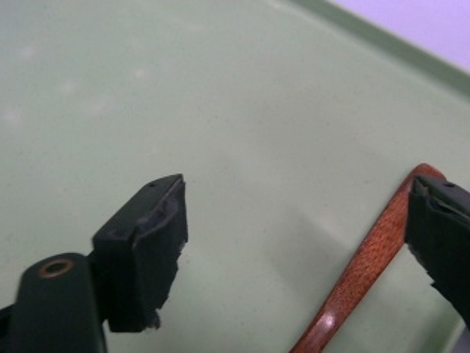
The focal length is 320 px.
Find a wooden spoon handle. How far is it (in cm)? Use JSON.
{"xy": [384, 241], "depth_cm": 13.7}
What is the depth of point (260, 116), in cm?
17.4
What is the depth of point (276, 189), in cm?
15.5
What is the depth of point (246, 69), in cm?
18.9
